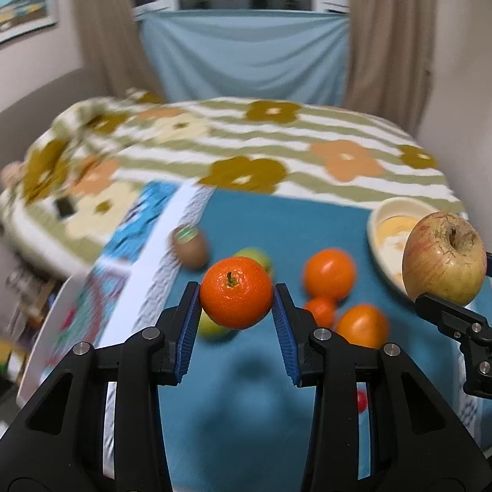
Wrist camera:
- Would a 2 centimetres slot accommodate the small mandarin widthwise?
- no
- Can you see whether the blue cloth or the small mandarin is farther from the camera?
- the blue cloth
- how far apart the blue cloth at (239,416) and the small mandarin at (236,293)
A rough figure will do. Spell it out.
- seventeen centimetres
